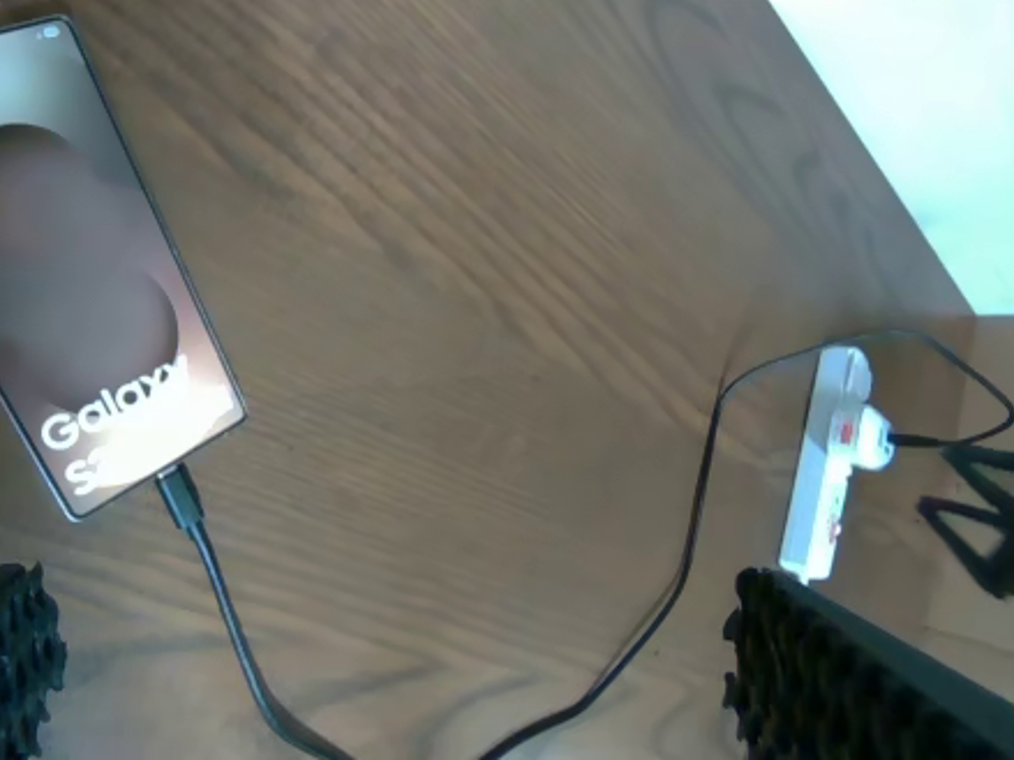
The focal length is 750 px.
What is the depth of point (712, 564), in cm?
57.8
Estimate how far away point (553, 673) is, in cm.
45.7
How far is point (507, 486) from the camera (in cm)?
42.3
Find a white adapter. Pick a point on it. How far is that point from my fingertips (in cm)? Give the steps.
Where the fingertips would meet: at (401, 611), depth ≈ 9.5 cm
White adapter: at (846, 428), depth ≈ 63.7 cm
Ahead = object depth − fingertip depth = 63.7 − 9.5 = 54.2 cm
Right of the fingertips ≈ 37.4 cm
Down from the fingertips ≈ 3.7 cm
Distance = √(ahead² + right² + down²) = √(54.2² + 37.4² + 3.7²) = 66.0 cm
